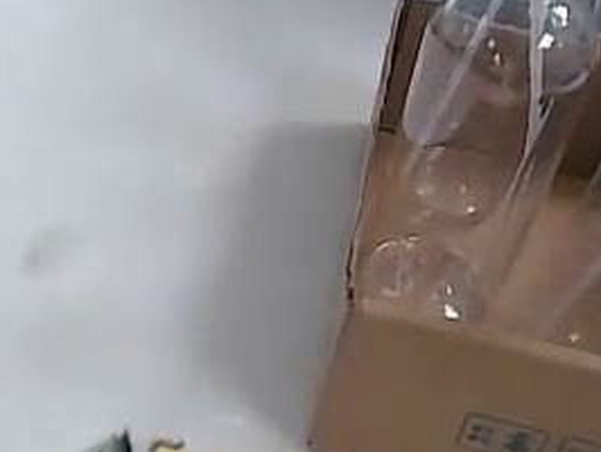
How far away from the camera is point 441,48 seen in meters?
0.247

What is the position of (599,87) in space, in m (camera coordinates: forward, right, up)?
(0.339, 0.095, 0.044)

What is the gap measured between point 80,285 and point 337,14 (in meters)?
0.195

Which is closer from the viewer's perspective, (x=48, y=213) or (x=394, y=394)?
(x=394, y=394)

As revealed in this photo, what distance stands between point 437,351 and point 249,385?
0.204 ft

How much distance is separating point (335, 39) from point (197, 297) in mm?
162

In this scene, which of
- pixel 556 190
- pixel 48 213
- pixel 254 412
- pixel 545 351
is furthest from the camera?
pixel 556 190

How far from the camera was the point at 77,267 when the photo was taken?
28.5 cm

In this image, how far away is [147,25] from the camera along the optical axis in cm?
39.5

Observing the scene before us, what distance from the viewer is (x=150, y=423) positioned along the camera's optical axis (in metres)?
0.247

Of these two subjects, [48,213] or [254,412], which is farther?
[48,213]

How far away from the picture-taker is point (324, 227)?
32.0 cm

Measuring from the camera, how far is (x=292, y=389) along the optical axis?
0.265 meters

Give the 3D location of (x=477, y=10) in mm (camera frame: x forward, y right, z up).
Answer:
(239, 40, 49)

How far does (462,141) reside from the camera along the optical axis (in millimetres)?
256

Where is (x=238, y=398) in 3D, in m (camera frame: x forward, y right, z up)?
(0.259, -0.016, -0.044)

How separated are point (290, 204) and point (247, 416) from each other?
0.089 meters

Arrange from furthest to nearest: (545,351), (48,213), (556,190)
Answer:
(556,190) > (48,213) > (545,351)

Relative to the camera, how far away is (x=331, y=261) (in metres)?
0.307

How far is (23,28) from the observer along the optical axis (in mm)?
378

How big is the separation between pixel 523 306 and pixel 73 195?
5.47 inches

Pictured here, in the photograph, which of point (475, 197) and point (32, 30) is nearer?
point (475, 197)
